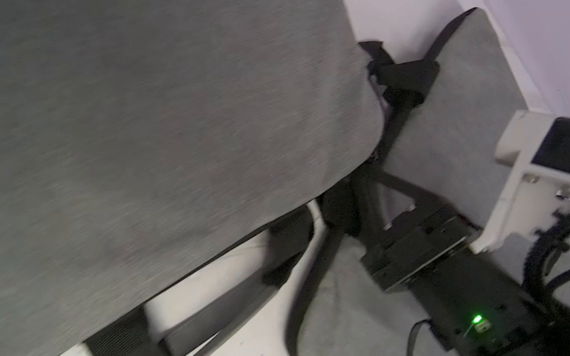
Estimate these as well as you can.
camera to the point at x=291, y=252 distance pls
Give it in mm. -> 268 millimeters
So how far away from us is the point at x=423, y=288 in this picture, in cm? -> 24.5 centimeters
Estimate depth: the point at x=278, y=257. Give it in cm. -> 26.4 centimeters
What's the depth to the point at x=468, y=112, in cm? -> 39.5 centimeters
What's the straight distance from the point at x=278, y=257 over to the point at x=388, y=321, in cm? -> 12.8 centimeters
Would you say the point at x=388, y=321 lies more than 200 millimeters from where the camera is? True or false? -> True
